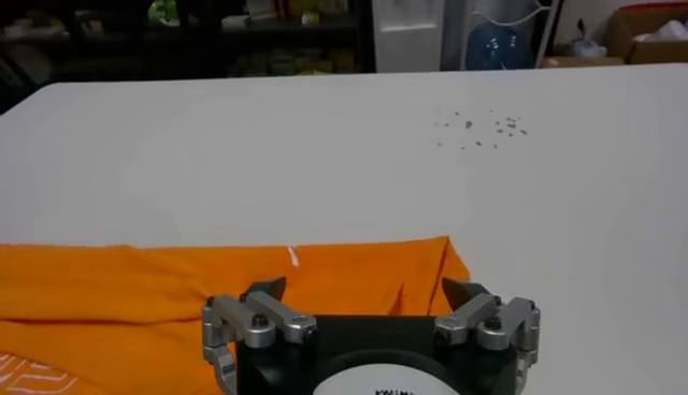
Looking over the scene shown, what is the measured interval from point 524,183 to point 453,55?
148.8 centimetres

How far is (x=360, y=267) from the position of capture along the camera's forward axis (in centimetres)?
35.1

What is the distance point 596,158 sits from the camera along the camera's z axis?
16.34 inches

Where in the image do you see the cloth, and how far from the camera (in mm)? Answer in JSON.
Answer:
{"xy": [355, 274], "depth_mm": 346}

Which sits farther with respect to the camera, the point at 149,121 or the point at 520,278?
the point at 149,121

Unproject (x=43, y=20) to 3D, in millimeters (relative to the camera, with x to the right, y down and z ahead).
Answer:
(-1693, -1008, 1956)

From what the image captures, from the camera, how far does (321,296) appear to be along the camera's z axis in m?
0.334

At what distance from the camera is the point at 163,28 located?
1.761 metres

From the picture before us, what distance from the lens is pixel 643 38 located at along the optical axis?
149.5 centimetres

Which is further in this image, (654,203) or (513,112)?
(513,112)

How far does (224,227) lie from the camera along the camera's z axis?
0.412 metres

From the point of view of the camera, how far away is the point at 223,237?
1.318 ft

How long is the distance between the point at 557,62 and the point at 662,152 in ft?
4.494

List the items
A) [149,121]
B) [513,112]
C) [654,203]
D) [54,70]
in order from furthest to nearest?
[54,70] → [149,121] → [513,112] → [654,203]

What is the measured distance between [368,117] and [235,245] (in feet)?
0.878

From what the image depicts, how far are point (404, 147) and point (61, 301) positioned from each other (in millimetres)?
424

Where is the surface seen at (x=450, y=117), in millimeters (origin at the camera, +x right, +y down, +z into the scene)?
(147, -120, 502)

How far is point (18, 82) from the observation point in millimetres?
2140
